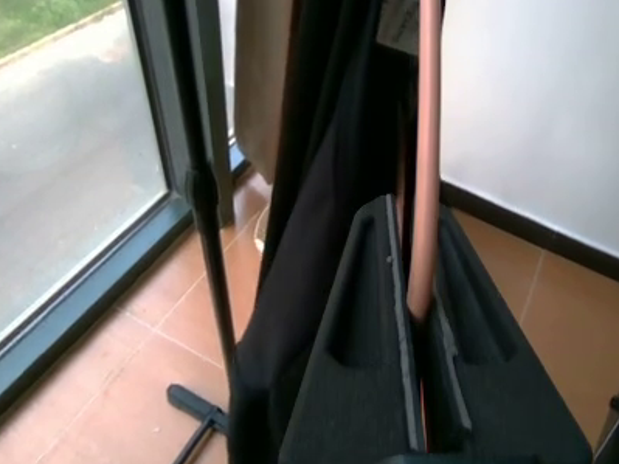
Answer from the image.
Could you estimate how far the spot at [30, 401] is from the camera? I'd estimate 46.3 in.
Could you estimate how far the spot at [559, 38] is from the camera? I'd estimate 43.3 in.
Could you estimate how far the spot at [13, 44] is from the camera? I'd estimate 38.5 in.
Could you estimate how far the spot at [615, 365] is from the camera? I'd estimate 50.4 in.
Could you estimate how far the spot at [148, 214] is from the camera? I'd estimate 57.7 in.
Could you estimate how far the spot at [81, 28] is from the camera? I'd estimate 42.1 in.
